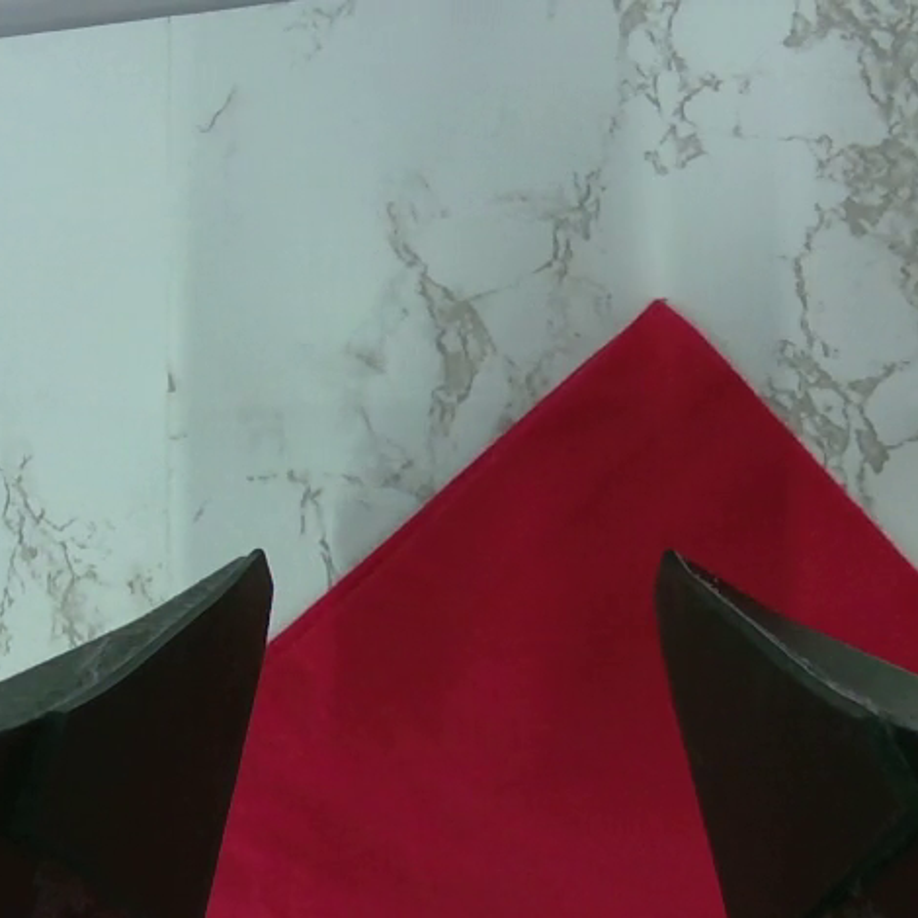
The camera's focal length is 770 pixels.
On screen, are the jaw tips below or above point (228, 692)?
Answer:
In the photo, the jaw tips are above point (228, 692).
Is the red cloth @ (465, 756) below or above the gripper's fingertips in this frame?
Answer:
In the frame, the red cloth @ (465, 756) is below the gripper's fingertips.
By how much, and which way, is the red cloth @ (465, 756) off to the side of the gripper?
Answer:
Best guess: 1 mm to the right.
